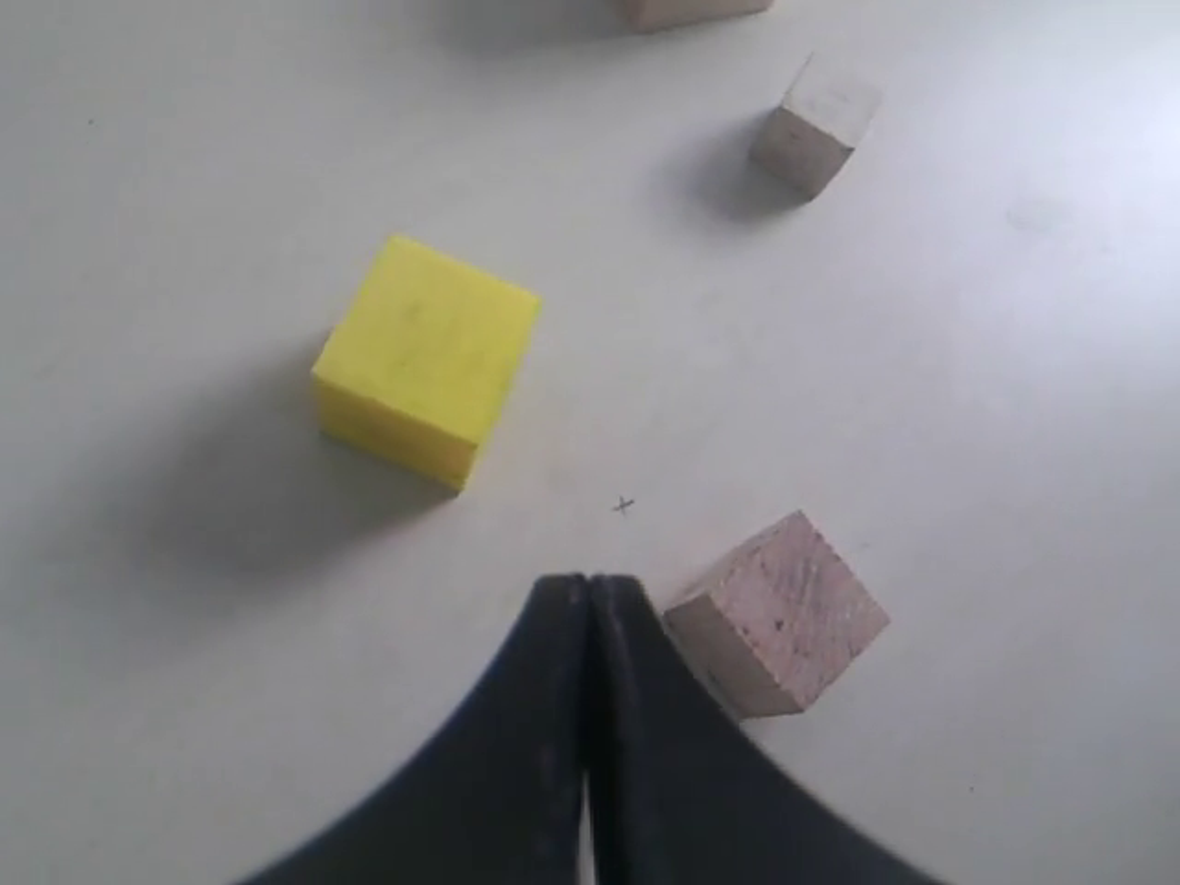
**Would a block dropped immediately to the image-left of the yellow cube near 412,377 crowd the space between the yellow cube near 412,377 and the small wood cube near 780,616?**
No.

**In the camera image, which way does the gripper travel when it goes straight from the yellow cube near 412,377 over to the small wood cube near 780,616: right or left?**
Right.

